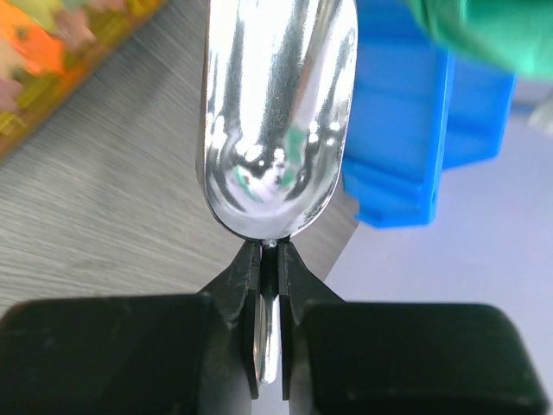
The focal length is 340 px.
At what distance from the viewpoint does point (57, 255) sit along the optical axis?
20.9cm

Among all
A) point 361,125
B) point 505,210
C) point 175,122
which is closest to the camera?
point 175,122

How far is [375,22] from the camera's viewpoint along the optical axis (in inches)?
9.78

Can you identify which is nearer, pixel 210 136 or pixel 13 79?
pixel 210 136

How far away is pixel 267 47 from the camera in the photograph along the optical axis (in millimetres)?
112

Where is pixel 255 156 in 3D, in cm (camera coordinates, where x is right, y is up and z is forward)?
(-0.8, 1.9, 12.3)

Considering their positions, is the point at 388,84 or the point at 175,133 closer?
the point at 175,133

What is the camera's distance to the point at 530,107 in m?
0.428

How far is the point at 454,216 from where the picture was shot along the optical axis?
0.425 metres

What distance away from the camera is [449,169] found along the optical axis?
1.402 feet

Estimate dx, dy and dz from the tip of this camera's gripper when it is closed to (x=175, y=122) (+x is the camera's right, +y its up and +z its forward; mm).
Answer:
(-67, 76, 81)

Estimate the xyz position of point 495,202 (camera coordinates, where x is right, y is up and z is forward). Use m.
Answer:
(0.264, 0.005, 0.407)

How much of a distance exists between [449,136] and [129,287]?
387mm

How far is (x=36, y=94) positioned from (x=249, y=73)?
0.388 feet

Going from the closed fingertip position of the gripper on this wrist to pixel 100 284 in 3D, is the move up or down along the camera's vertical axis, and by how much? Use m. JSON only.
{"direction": "down", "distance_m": 0.036}

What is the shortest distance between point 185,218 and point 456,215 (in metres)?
0.338

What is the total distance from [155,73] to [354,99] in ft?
0.585

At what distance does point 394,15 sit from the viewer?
234mm

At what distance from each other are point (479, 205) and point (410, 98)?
0.228m

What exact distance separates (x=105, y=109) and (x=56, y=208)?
6.6 cm

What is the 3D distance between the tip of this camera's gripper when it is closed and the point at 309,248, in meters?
0.250

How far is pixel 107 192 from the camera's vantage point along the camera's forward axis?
0.711 ft

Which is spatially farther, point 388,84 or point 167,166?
point 388,84

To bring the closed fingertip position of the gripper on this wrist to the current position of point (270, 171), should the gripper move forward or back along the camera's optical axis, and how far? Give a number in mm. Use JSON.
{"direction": "back", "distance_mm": 25}

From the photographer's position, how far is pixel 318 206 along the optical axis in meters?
0.133

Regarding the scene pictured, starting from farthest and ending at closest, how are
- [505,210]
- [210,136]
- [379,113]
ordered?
[505,210] → [379,113] → [210,136]

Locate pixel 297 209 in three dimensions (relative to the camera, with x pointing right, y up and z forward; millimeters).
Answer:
(8, -1, 130)
